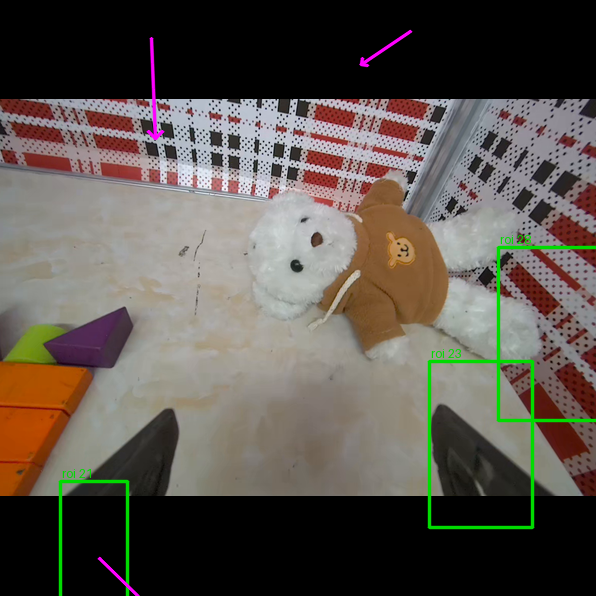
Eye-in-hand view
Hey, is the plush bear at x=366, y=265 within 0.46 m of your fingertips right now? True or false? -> true
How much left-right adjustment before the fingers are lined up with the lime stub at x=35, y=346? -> 0.211 m left to line up with the lime stub at x=35, y=346.
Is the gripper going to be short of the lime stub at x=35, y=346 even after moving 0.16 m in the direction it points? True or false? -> false
